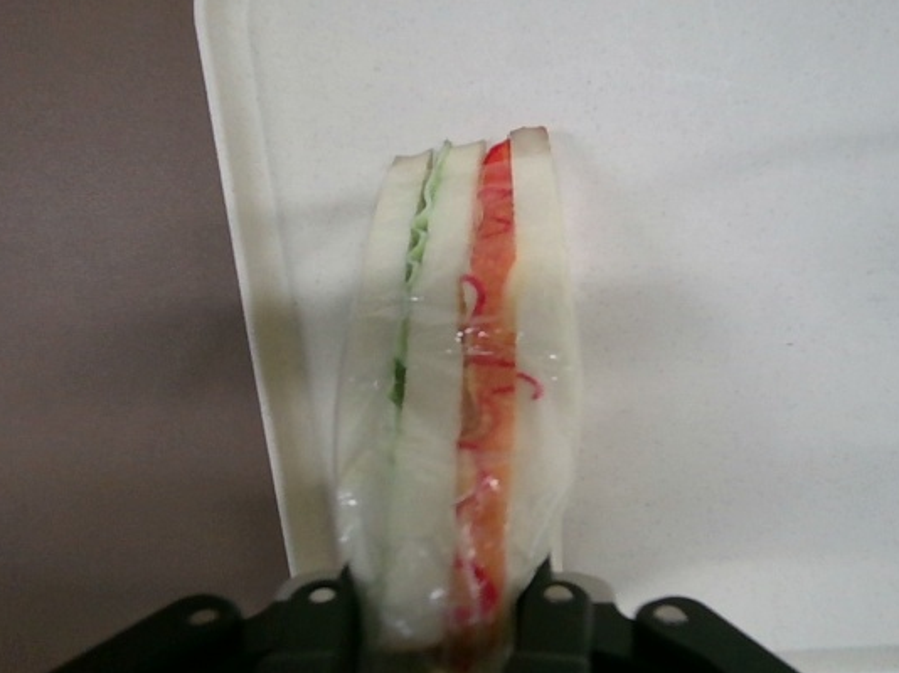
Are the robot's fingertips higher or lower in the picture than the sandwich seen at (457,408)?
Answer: Lower
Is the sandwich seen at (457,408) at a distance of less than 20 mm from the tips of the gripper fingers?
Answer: No
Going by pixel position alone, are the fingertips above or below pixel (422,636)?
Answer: Above
